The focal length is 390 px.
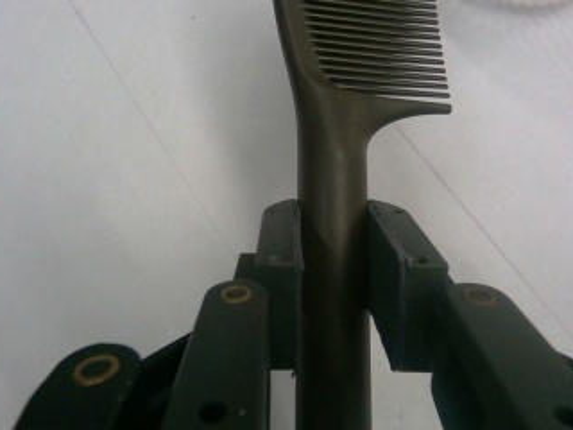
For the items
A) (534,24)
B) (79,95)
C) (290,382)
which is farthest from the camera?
(534,24)

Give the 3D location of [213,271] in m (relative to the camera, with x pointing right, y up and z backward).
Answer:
(-0.028, -0.022, -0.153)

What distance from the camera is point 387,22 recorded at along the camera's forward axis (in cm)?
9.5

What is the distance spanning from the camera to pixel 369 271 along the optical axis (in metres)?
0.089

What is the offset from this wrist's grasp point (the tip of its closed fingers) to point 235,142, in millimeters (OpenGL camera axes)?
(-34, 38, -58)

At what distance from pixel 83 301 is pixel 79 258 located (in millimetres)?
17

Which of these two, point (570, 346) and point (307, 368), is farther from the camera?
point (570, 346)

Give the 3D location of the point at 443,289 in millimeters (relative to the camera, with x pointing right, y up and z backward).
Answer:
(29, -14, -71)

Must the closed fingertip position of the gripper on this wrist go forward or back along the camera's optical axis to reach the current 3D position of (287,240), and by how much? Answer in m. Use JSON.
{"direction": "back", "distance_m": 0.032}

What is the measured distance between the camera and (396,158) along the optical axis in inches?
6.73

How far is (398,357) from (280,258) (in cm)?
2.9

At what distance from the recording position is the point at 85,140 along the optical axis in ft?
0.550

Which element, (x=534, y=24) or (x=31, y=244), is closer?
(x=31, y=244)

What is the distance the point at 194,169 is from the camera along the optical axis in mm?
166

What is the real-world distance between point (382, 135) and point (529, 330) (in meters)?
0.126

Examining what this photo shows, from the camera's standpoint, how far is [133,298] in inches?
5.86

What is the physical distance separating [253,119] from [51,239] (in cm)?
9.6

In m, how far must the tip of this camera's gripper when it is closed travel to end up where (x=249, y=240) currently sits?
0.052

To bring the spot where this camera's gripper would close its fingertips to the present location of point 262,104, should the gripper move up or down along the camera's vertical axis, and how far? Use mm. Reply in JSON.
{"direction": "up", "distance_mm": 56}

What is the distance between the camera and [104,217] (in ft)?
0.517

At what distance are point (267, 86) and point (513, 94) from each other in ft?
0.388

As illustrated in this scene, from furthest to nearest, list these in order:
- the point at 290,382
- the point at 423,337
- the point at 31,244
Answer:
1. the point at 31,244
2. the point at 290,382
3. the point at 423,337

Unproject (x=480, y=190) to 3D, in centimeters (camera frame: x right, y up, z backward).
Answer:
(8.5, 1.1, -16.8)

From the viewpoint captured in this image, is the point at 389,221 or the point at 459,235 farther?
the point at 459,235

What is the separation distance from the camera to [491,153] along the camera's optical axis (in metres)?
0.174

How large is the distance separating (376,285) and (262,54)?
14.0 cm

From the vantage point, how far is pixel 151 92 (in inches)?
6.94
